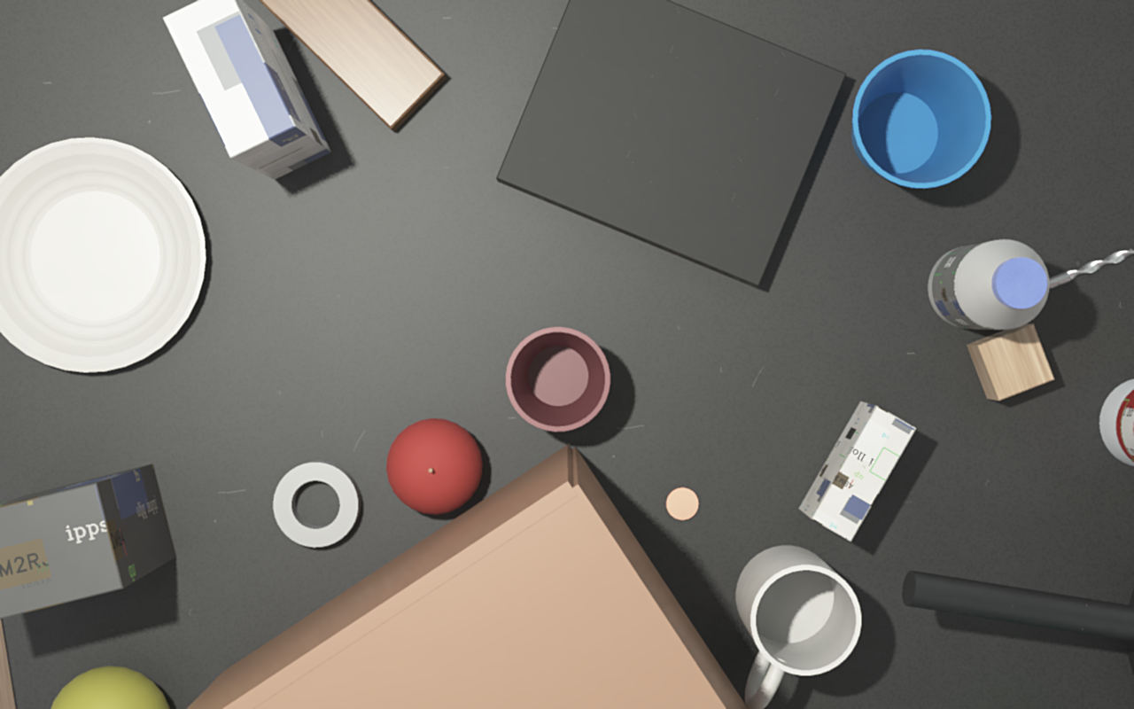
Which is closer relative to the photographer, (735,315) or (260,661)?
(260,661)

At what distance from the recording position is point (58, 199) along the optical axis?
1346 mm

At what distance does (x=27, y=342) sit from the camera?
1.33 metres

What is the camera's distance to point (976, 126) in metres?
1.27

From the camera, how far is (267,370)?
4.436 ft

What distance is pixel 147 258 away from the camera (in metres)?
1.35

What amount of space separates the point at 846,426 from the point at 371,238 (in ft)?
1.11

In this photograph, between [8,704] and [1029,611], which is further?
[8,704]

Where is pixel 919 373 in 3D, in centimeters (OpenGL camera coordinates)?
(23.4, -1.3, -135.2)

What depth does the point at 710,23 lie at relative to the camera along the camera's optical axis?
1315 mm

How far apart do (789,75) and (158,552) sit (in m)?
0.51

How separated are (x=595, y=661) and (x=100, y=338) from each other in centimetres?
47.0

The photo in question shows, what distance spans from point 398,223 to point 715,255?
212mm

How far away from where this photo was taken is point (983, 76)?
4.426ft

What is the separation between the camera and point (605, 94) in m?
1.32

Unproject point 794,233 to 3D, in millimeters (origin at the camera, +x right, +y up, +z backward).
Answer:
(151, 80, -1351)

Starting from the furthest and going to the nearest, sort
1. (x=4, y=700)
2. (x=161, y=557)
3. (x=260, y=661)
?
1. (x=4, y=700)
2. (x=161, y=557)
3. (x=260, y=661)
